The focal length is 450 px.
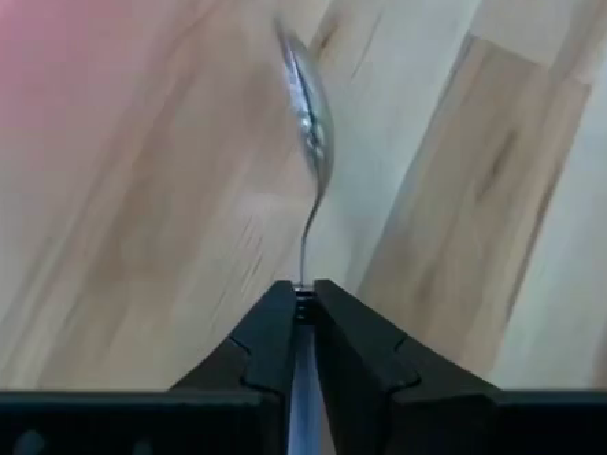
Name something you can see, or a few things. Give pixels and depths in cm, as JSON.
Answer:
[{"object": "handle", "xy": [303, 261], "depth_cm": 13.0}, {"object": "silver bowl", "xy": [307, 104], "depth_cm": 13.7}]

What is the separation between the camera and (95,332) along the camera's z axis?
0.121 meters

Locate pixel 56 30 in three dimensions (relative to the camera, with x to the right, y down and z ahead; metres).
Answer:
(-0.077, -0.062, 0.132)

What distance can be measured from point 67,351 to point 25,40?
0.096 m

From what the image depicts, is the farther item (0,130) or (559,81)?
(559,81)

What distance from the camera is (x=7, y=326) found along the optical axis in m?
0.118

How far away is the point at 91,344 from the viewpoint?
12.0 centimetres

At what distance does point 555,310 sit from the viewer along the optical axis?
138mm

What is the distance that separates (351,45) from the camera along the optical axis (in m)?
0.142

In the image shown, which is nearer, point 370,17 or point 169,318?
point 169,318

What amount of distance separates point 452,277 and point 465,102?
55mm

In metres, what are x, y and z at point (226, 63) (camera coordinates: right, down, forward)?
(-0.024, -0.051, 0.137)

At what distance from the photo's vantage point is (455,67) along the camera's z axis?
0.145m

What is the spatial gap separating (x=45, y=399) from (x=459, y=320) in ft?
0.397

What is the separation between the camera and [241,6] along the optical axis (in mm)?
140

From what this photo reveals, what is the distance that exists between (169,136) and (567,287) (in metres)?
0.128

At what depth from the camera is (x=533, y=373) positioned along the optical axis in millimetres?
134
